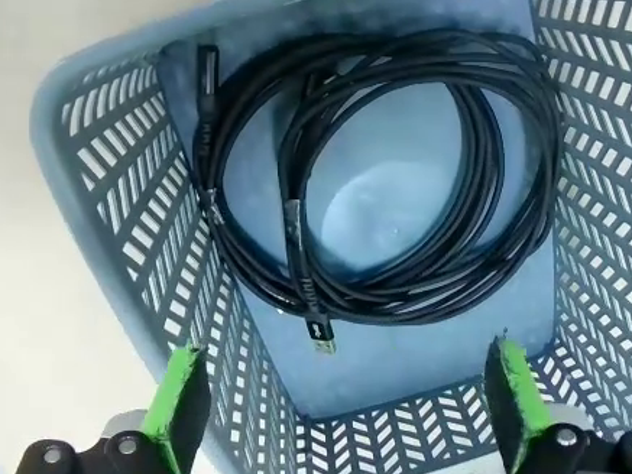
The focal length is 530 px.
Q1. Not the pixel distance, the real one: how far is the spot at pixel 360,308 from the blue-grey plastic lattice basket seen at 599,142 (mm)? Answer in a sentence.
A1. Going straight from the spot at pixel 360,308 to the blue-grey plastic lattice basket seen at 599,142 covers 166 mm.

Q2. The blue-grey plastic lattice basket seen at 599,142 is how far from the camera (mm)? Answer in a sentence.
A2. The range from the camera to the blue-grey plastic lattice basket seen at 599,142 is 224 mm.

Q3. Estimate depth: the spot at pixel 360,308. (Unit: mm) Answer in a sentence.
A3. The spot at pixel 360,308 is at a depth of 312 mm.

